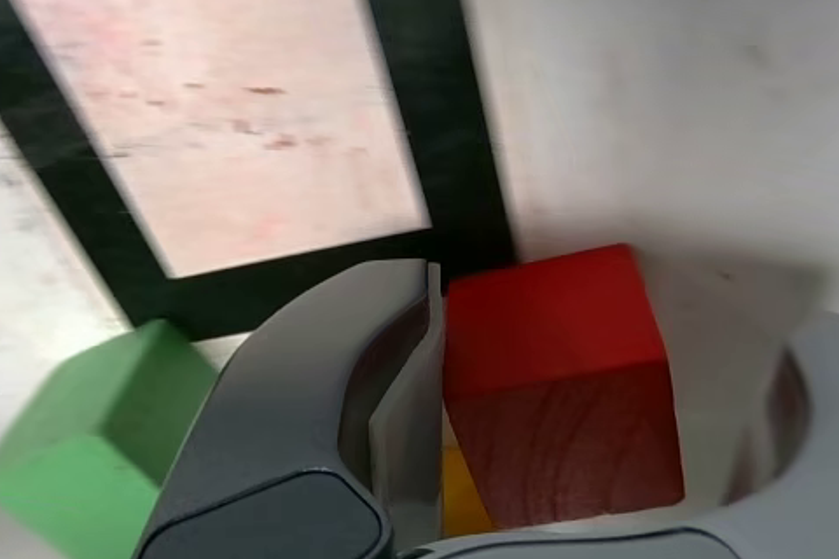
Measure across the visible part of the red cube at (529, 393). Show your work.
True size ≈ 3.9 cm
Edge pixels: (446, 408), (669, 370)
Size in the image = √((669 − 446)² + (408 − 370)²) = 226 px
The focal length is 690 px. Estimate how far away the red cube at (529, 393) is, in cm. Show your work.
Distance = focal length × true size / size in the image = 690 × 3.9 / 226 = 11.9 cm
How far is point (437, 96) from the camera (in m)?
0.126
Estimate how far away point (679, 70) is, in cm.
12.0
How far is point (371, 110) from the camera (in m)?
0.129
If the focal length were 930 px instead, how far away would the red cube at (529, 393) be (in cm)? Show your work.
Distance = focal length × true size / size in the image = 930 × 3.9 / 226 = 16.0 cm
